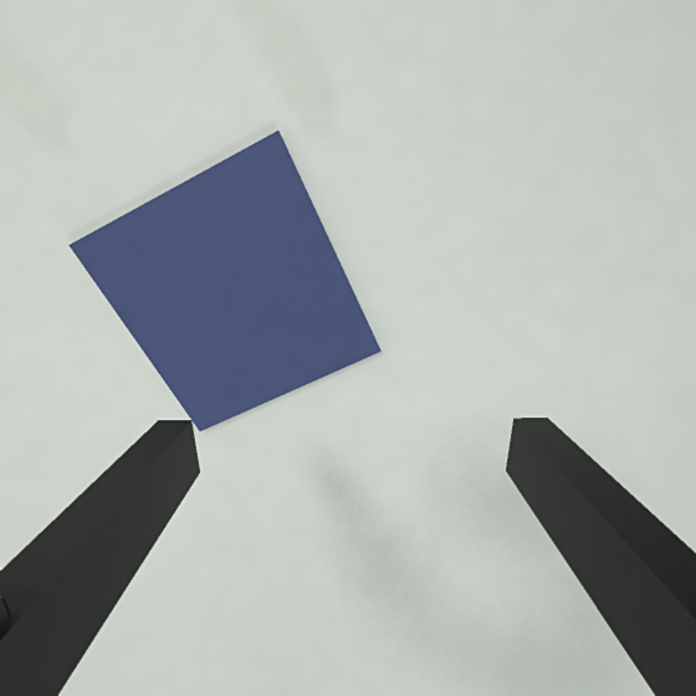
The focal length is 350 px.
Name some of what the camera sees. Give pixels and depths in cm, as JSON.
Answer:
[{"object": "tile", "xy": [231, 285], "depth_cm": 14.5}]

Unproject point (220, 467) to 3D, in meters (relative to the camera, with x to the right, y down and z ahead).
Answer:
(-0.065, 0.061, 0.177)

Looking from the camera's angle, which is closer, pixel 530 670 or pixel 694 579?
pixel 694 579

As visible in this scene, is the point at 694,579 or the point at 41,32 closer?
the point at 694,579

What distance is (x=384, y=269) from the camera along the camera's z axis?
14.6 cm

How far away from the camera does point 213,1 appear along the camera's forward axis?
11.7 cm

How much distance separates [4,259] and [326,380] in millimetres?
142

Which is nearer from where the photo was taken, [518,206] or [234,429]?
[518,206]

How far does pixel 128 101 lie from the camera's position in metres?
0.126

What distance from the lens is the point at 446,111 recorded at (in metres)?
0.128

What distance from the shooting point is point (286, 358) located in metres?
0.156

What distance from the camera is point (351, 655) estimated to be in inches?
8.84

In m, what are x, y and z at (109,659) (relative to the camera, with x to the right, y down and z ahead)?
(-0.152, 0.199, 0.221)

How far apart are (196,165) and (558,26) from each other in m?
0.139

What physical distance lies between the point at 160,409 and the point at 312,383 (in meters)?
0.074

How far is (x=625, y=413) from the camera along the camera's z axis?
0.171 meters

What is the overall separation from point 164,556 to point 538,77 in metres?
0.284

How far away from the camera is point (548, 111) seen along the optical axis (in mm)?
129
